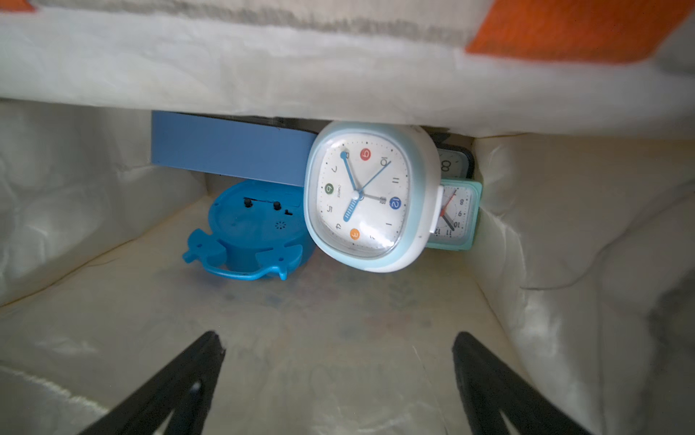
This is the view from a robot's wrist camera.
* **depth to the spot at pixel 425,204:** 0.155 m.
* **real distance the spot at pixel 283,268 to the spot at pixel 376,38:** 0.176 m.
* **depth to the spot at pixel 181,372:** 0.074 m.
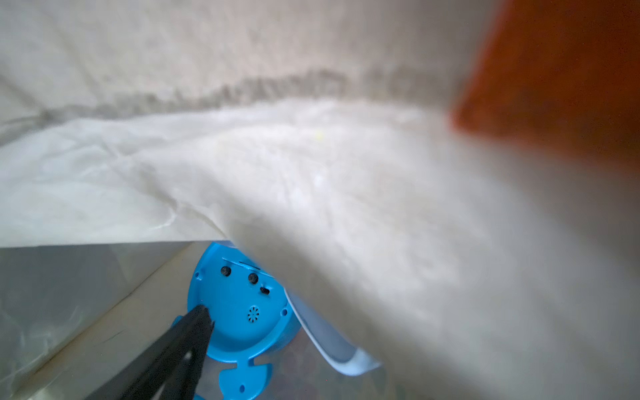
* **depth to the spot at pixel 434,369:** 0.063 m.
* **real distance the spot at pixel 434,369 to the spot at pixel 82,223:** 0.112 m.
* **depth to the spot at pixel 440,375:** 0.063 m.
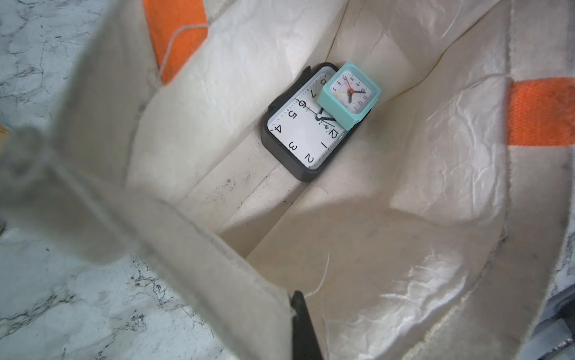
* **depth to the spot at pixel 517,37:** 0.156 m.
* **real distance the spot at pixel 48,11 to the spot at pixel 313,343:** 0.558 m.
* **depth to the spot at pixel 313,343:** 0.067 m.
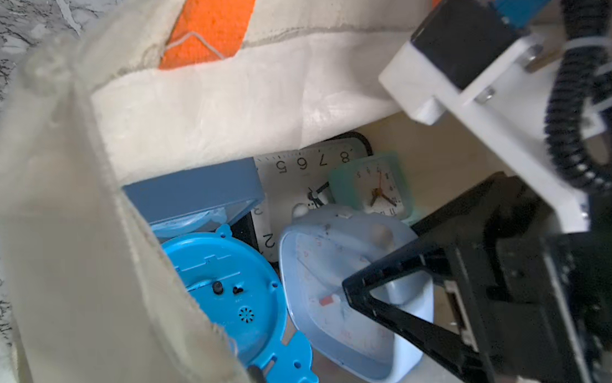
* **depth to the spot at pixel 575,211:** 0.141 m.
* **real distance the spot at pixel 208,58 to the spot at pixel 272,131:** 0.075 m.
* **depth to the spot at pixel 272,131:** 0.204 m.
